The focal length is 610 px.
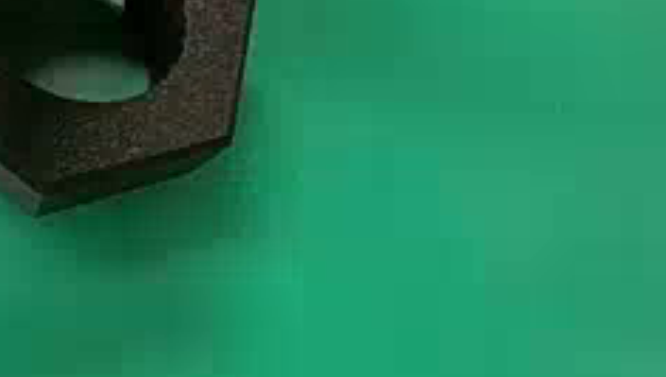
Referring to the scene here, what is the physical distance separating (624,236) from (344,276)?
0.180 metres

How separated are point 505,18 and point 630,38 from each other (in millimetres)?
99

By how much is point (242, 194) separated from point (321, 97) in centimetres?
5.9

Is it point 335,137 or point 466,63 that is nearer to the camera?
point 335,137

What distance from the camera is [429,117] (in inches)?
12.04

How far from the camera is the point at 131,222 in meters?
0.249

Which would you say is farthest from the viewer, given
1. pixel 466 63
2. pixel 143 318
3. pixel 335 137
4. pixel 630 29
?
pixel 630 29

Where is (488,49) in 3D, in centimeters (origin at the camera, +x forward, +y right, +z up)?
(32.7, 8.5, 7.5)

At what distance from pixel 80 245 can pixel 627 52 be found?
1.062 feet

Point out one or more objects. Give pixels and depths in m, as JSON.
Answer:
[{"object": "nut", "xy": [211, 80], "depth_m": 0.221}]

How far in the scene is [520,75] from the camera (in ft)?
1.090

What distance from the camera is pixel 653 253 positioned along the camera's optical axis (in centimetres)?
34.9

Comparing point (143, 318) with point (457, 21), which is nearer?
point (143, 318)

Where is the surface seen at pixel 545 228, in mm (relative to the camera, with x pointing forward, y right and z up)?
(322, 116, -21)

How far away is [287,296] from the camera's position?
26.5 centimetres

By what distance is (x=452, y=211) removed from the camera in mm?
302

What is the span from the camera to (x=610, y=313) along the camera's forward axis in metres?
0.330

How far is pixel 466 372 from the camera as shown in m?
0.290
